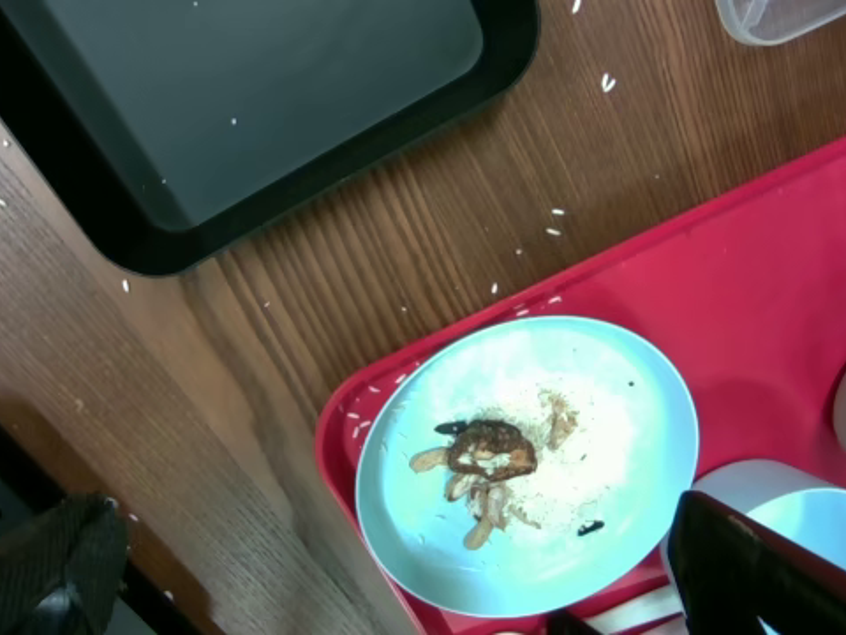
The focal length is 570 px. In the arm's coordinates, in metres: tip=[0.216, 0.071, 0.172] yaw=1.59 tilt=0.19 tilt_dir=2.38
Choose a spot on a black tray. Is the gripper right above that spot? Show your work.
Black tray: at (124, 210)
Spot straight below the gripper: (345, 264)
Offset right in the image ≈ -0.093 m
Offset up in the image ≈ 0.028 m
Image right, in the arm's axes = (cos(yaw), sin(yaw)) = (cos(1.59), sin(1.59)) = (-0.019, 1.000)
Image up, in the arm's axes = (-sin(yaw), cos(yaw)) = (-1.000, -0.019)
Move = offset right * image right + offset up * image up = -0.093 * (-0.019, 1.000) + 0.028 * (-1.000, -0.019) = (-0.026, -0.094) m
New position = tip + move = (0.216, 0.071) + (-0.026, -0.094) = (0.190, -0.023) m
Length of the move = sqrt((-0.026)^2 + (-0.094)^2) = 0.098 m
Lined up (within 0.02 m)? 0.098 >= 0.02, so no
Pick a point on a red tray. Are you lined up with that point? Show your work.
Red tray: at (767, 281)
Spot straight below the gripper: (345, 264)
Offset right in the image ≈ 0.223 m
Offset up in the image ≈ -0.011 m
Image right, in the arm's axes = (cos(yaw), sin(yaw)) = (cos(1.59), sin(1.59)) = (-0.019, 1.000)
Image up, in the arm's axes = (-sin(yaw), cos(yaw)) = (-1.000, -0.019)
Move = offset right * image right + offset up * image up = 0.223 * (-0.019, 1.000) + (-0.011) * (-1.000, -0.019) = (0.007, 0.223) m
New position = tip + move = (0.216, 0.071) + (0.007, 0.223) = (0.223, 0.294) m
Length of the move = sqrt(0.007^2 + 0.223^2) = 0.223 m
Lined up (within 0.02 m)? 0.223 >= 0.02, so no
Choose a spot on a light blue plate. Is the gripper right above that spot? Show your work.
Light blue plate: at (504, 581)
Spot straight below the gripper: (345, 264)
Offset right in the image ≈ 0.089 m
Offset up in the image ≈ -0.189 m
Image right, in the arm's axes = (cos(yaw), sin(yaw)) = (cos(1.59), sin(1.59)) = (-0.019, 1.000)
Image up, in the arm's axes = (-sin(yaw), cos(yaw)) = (-1.000, -0.019)
Move = offset right * image right + offset up * image up = 0.089 * (-0.019, 1.000) + (-0.189) * (-1.000, -0.019) = (0.187, 0.093) m
New position = tip + move = (0.216, 0.071) + (0.187, 0.093) = (0.403, 0.164) m
Length of the move = sqrt(0.187^2 + 0.093^2) = 0.209 m
Lined up (within 0.02 m)? 0.209 >= 0.02, so no
